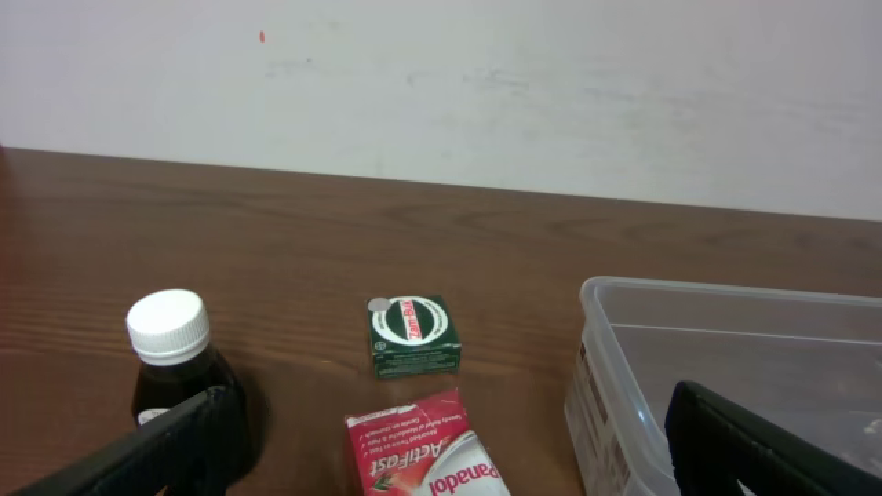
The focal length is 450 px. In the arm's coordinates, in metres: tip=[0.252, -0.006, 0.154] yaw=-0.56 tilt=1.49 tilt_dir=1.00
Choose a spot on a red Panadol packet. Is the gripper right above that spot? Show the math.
Red Panadol packet: at (430, 448)
Where the gripper would land: below the picture
Offset right in the picture ≈ 0.009 m
Offset up in the picture ≈ 0.085 m
Picture right, in the arm's axes = (cos(yaw), sin(yaw)) = (cos(-0.56), sin(-0.56)) = (0.847, -0.531)
Picture up, in the arm's axes = (-sin(yaw), cos(yaw)) = (0.531, 0.847)
Move = offset right × picture right + offset up × picture up = 0.009 × (0.847, -0.531) + 0.085 × (0.531, 0.847) = (0.053, 0.067) m
Goal = tip + move = (0.252, -0.006) + (0.053, 0.067) = (0.305, 0.061) m
Length of the move = √(0.053² + 0.067²) = 0.085 m
Lined up (within 0.02 m)? 0.085 ≥ 0.02, so no
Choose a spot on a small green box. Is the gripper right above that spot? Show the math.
Small green box: at (412, 335)
Where the gripper would land: below the picture
Offset right in the picture ≈ -0.005 m
Offset up in the picture ≈ 0.182 m
Picture right, in the arm's axes = (cos(yaw), sin(yaw)) = (cos(-0.56), sin(-0.56)) = (0.847, -0.531)
Picture up, in the arm's axes = (-sin(yaw), cos(yaw)) = (0.531, 0.847)
Move = offset right × picture right + offset up × picture up = -0.005 × (0.847, -0.531) + 0.182 × (0.531, 0.847) = (0.092, 0.157) m
Goal = tip + move = (0.252, -0.006) + (0.092, 0.157) = (0.344, 0.151) m
Length of the move = √(0.092² + 0.157²) = 0.182 m
Lined up (within 0.02 m)? 0.182 ≥ 0.02, so no
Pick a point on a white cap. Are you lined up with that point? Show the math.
White cap: at (168, 324)
Where the gripper would land: below the picture
Offset right in the picture ≈ -0.112 m
Offset up in the picture ≈ 0.084 m
Picture right, in the arm's axes = (cos(yaw), sin(yaw)) = (cos(-0.56), sin(-0.56)) = (0.847, -0.531)
Picture up, in the arm's axes = (-sin(yaw), cos(yaw)) = (0.531, 0.847)
Move = offset right × picture right + offset up × picture up = -0.112 × (0.847, -0.531) + 0.084 × (0.531, 0.847) = (-0.050, 0.131) m
Goal = tip + move = (0.252, -0.006) + (-0.050, 0.131) = (0.202, 0.125) m
Length of the move = √((-0.050)² + 0.131²) = 0.140 m
Lined up (within 0.02 m)? 0.140 ≥ 0.02, so no
